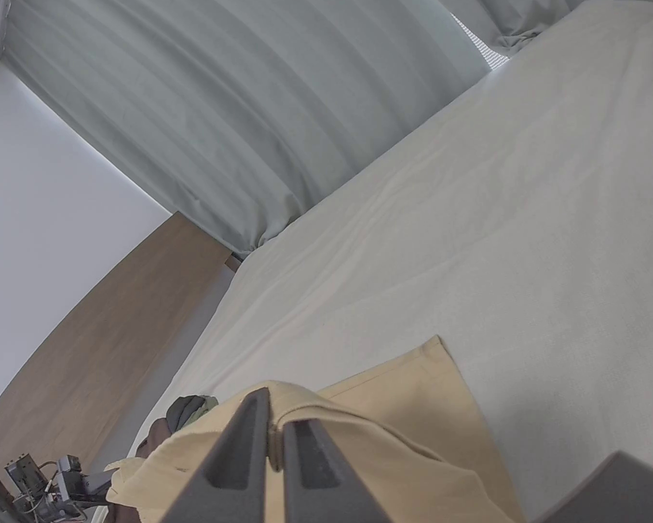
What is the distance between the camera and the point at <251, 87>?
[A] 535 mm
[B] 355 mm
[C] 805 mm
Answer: C
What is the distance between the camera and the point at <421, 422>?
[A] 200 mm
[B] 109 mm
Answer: A
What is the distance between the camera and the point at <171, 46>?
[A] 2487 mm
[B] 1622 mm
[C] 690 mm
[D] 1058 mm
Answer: C
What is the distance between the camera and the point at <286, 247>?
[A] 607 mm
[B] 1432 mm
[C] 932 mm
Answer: C
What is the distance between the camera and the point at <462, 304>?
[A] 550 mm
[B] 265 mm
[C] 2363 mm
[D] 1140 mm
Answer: B
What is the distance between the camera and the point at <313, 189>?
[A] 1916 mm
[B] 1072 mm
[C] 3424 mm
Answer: B
